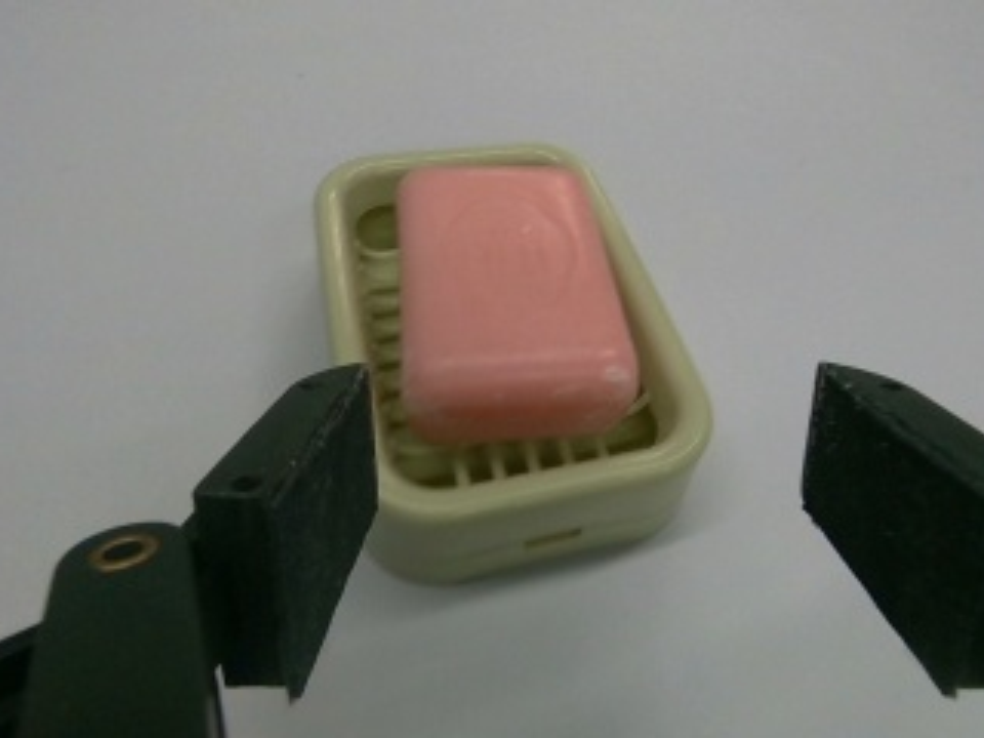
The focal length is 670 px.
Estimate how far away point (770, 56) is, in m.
0.333
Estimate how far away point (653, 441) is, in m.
0.163
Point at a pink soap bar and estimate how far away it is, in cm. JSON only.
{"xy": [518, 342], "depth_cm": 14.8}
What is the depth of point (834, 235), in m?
0.249
